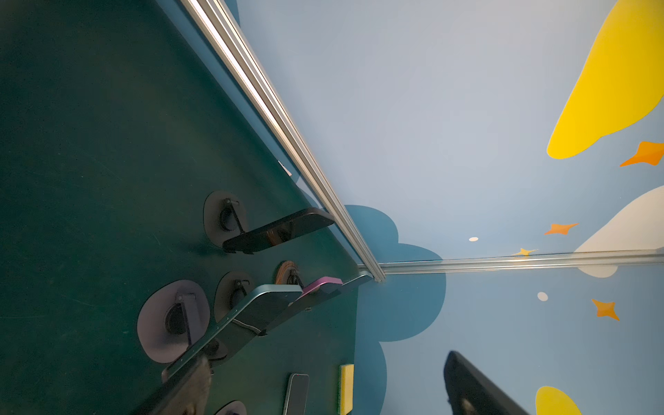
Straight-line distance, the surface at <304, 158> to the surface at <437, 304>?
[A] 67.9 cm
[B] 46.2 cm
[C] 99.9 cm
[A]
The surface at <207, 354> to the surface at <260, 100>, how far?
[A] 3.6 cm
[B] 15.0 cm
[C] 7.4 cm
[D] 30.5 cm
[D]
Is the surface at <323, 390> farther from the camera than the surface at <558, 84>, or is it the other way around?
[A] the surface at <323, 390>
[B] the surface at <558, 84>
[A]
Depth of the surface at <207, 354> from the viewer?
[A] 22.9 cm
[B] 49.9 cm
[A]
